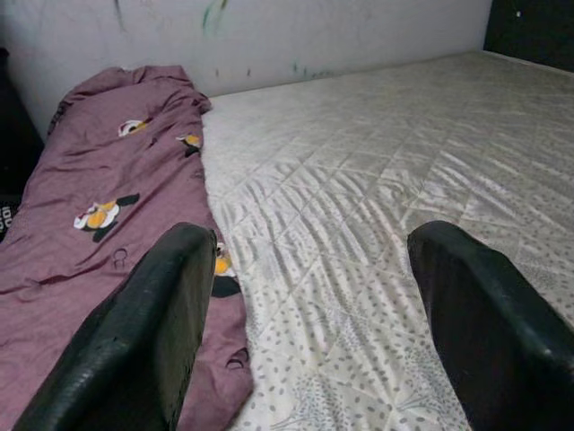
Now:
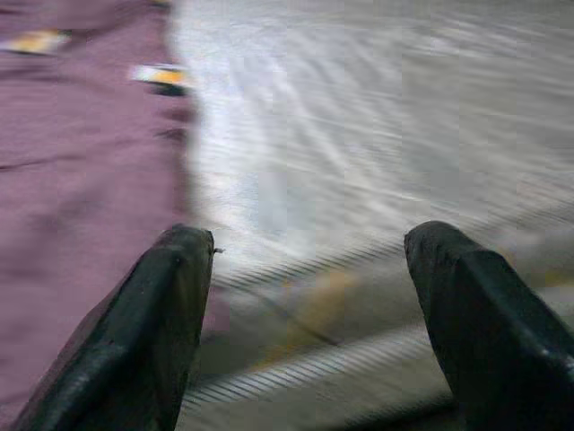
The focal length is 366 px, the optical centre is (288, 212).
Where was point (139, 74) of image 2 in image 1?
hidden
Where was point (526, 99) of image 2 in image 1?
hidden
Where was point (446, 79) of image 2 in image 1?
hidden
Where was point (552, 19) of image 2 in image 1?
[530, 142]
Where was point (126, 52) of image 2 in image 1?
hidden
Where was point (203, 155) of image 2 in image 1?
[257, 369]
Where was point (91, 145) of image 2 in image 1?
hidden
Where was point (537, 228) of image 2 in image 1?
out of view
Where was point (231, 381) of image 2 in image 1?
out of view
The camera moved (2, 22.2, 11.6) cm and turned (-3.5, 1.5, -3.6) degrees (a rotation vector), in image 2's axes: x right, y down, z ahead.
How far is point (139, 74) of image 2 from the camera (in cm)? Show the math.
In image 1: hidden, so can't triangulate
Estimated depth ≈ 48.6 cm
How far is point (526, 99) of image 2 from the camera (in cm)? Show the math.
In image 1: hidden, so can't triangulate
Estimated depth ≈ 44.6 cm
